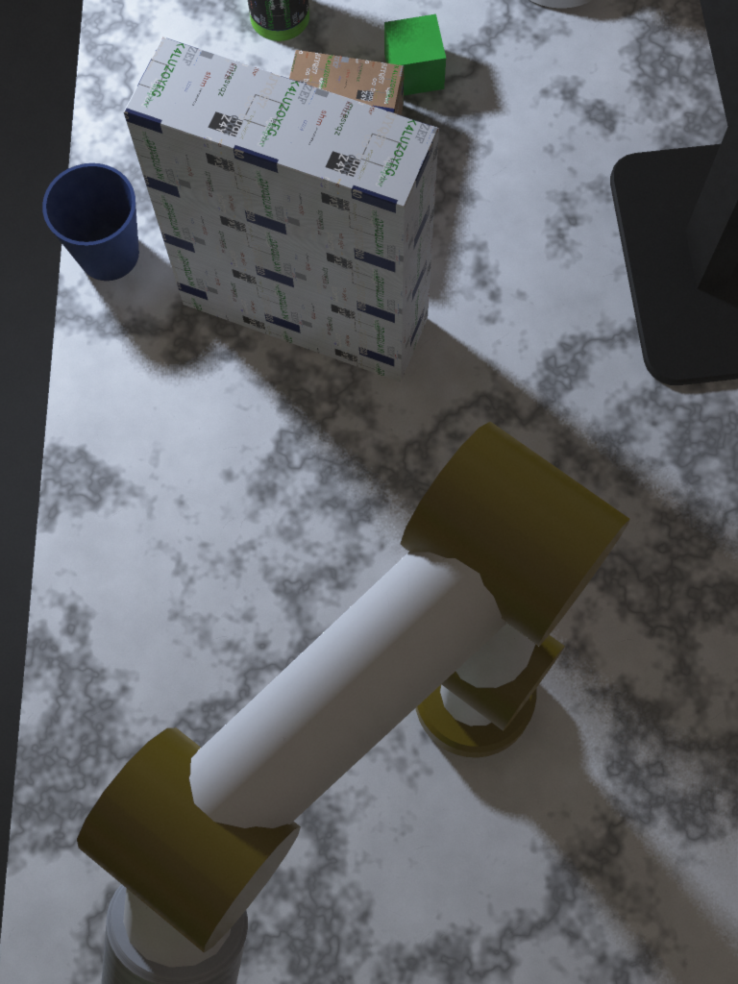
The cup seen at (94, 216) closer than 2000 millimeters to the lens?

yes

What's the spatial distance between the cup seen at (94, 216) and the box seen at (289, 205)? No need to be exact. Reply in plain English.

That's roughly 309 millimeters.

How far does the cube seen at (416, 52) lie from the point of view of this shot? No need to be exact. Reply in plain English.

Somewhere near 1234 millimeters.

